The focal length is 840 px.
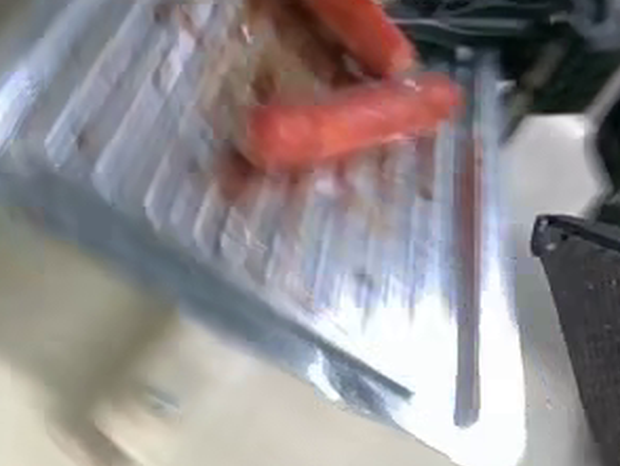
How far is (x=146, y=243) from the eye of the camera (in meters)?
0.17

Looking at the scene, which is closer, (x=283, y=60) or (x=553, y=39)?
(x=283, y=60)

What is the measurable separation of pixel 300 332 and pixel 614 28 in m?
0.20

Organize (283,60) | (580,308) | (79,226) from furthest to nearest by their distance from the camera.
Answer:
(283,60) > (79,226) > (580,308)

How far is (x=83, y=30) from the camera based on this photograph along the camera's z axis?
196 millimetres

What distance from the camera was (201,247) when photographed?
0.18m

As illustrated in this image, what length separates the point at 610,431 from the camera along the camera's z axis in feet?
0.31

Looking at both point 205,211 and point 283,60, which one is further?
point 283,60

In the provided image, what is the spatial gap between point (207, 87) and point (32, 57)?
0.05 m

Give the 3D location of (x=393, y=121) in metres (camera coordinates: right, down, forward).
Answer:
(0.022, -0.031, 0.235)

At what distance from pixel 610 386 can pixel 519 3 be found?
243mm

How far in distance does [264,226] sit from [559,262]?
0.10 meters

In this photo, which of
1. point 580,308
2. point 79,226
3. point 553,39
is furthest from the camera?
point 553,39

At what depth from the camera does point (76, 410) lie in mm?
244

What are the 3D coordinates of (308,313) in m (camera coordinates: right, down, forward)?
(-0.001, 0.018, 0.189)

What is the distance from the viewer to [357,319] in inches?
7.77

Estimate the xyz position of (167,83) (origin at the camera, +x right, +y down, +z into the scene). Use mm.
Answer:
(-36, -38, 206)

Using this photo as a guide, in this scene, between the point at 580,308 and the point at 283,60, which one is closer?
the point at 580,308

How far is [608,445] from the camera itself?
0.10 metres

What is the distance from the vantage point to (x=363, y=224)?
0.22 meters

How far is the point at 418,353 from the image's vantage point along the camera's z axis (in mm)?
201

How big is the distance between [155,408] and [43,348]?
40mm
